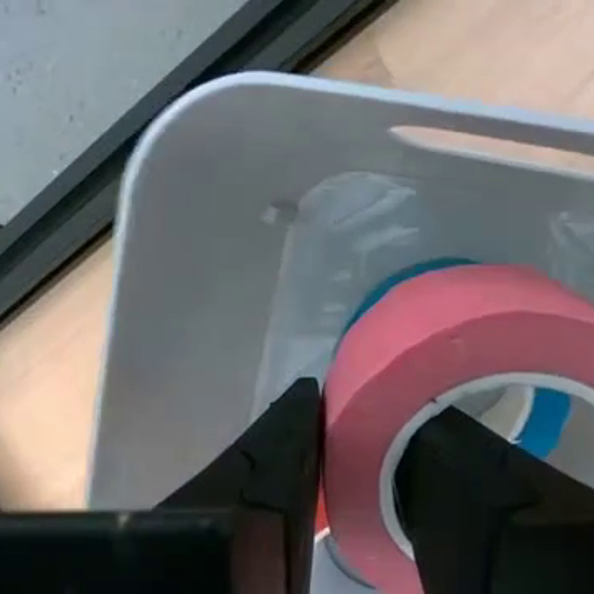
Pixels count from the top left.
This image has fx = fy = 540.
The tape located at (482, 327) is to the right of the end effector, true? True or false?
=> true
